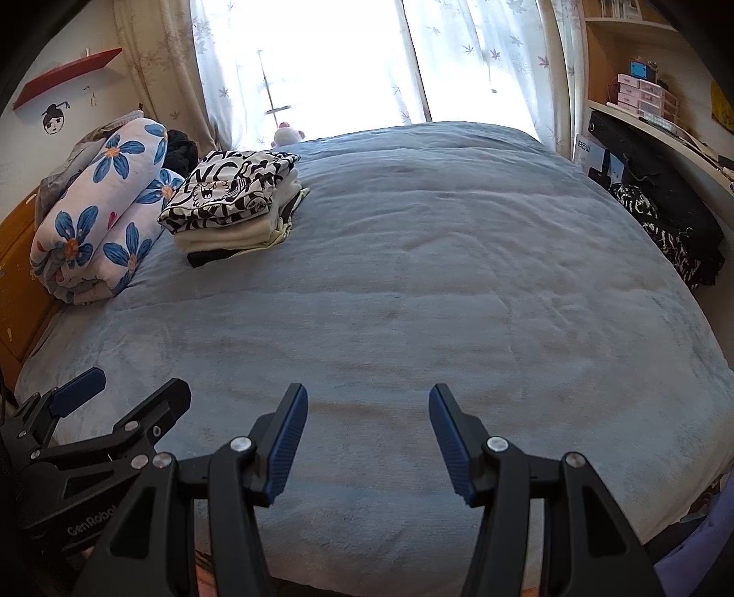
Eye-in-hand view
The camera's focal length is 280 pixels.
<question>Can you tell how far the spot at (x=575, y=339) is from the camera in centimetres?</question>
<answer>30.0 cm.</answer>
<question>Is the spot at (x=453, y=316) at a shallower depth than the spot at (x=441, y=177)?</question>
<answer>Yep.</answer>
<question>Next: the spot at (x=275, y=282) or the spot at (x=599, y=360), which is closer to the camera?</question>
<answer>The spot at (x=599, y=360).</answer>
